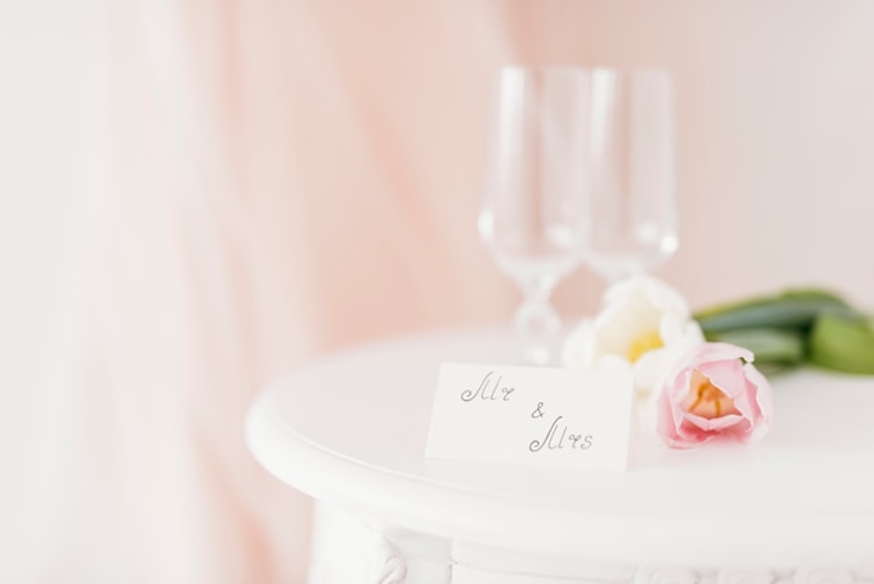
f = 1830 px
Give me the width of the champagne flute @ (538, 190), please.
5 cm
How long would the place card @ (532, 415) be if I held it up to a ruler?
9 cm
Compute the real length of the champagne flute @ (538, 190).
16 cm
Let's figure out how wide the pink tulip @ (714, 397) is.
5 cm
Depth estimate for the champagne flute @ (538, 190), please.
99 cm
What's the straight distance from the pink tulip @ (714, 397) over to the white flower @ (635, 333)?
7 cm
